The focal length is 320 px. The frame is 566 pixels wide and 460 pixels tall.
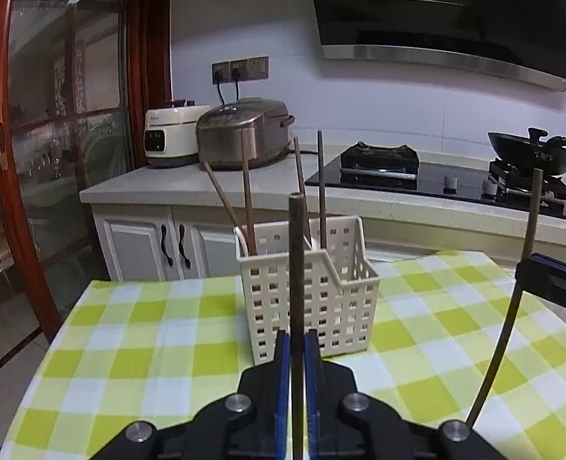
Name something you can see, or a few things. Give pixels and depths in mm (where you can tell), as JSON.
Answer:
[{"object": "wok", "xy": [533, 154], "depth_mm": 631}, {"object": "glass sliding door", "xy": [54, 128]}, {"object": "cream perforated utensil basket", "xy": [314, 299], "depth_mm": 320}, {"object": "green-checked tablecloth", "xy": [153, 336], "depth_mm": 405}, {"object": "gas hob", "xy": [450, 175]}]

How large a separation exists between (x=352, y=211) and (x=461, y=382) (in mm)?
420

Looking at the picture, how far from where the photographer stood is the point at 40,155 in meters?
0.89

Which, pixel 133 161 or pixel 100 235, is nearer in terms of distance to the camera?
pixel 100 235

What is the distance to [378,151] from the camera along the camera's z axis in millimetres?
868

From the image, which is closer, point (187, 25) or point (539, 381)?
point (539, 381)

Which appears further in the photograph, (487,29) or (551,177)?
(487,29)

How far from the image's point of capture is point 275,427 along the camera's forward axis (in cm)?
6.9

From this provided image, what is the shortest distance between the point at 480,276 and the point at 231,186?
60.1 cm

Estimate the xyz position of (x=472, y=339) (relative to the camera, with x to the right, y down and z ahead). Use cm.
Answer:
(25.8, 14.3, 36.4)

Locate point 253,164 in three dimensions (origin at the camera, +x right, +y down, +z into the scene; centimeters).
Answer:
(-9.2, -20.1, 97.1)

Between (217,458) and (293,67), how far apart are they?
1289 mm

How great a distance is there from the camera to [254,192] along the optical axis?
0.72 m

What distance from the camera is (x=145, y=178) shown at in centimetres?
101.4

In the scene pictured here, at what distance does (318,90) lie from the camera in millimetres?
1150

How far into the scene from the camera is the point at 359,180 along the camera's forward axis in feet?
2.52

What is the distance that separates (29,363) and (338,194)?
1.75m

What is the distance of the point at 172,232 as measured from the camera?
87.6 centimetres
